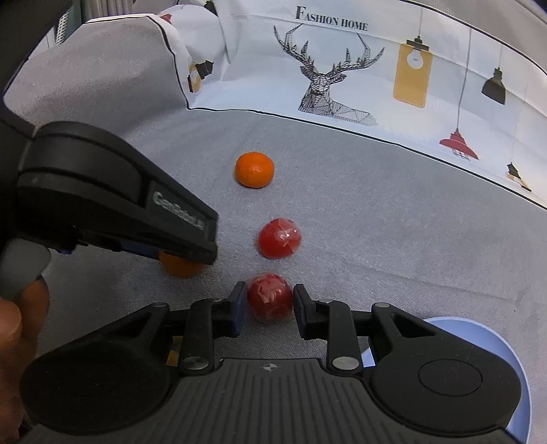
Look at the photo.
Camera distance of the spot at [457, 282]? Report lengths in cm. 18.6 cm
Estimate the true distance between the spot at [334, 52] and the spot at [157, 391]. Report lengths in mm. 484 mm
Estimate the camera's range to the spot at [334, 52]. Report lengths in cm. 35.6 cm
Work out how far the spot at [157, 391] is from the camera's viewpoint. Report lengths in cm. 4.3 cm
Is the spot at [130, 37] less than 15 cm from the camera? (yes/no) no
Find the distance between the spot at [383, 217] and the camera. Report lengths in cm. 23.4 cm
